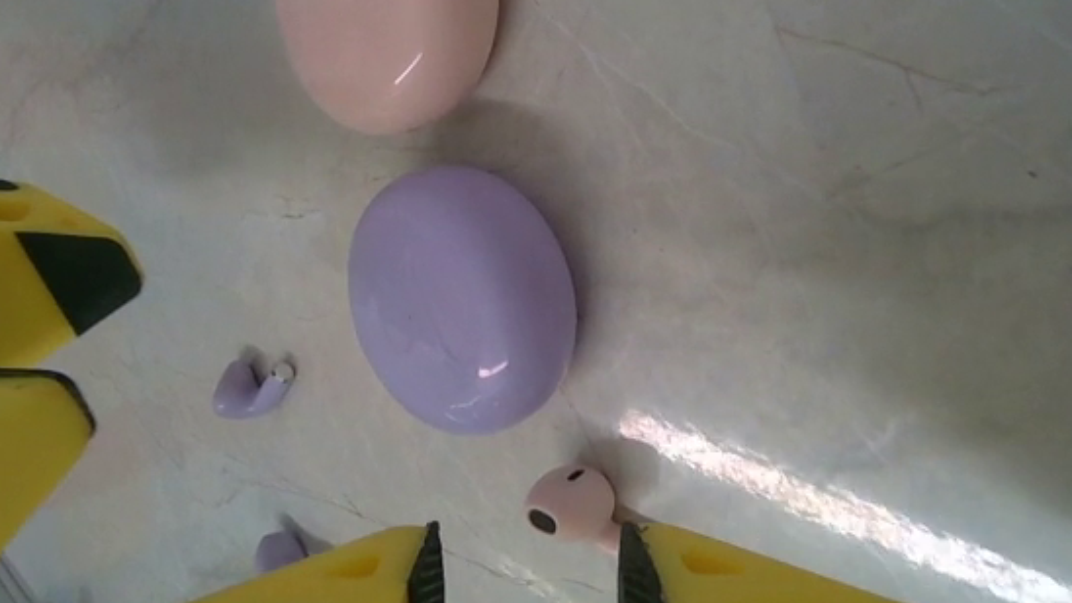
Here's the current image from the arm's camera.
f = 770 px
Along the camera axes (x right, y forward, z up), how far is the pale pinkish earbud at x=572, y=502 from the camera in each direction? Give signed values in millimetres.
(10, 133, -39)

